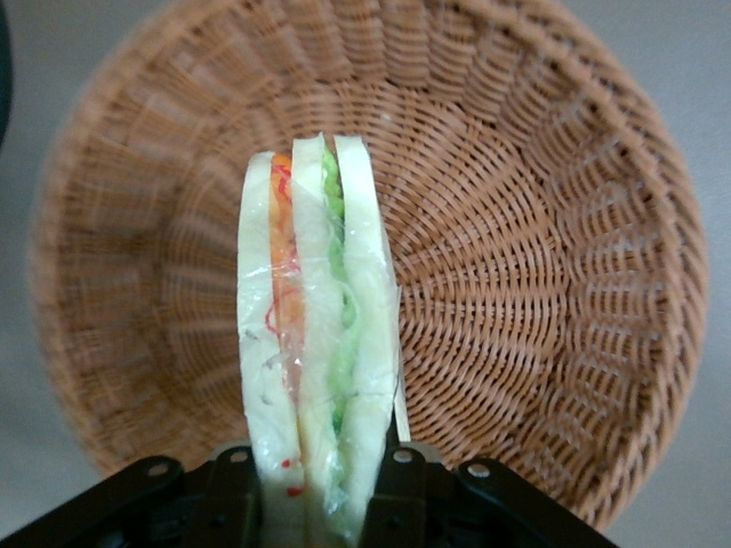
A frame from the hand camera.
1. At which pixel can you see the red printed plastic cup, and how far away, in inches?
not found
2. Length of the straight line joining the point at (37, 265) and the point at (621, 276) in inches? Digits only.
10
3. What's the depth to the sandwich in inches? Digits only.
5
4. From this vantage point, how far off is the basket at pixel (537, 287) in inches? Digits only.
9
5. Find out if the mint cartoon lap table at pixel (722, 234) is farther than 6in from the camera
not in the image
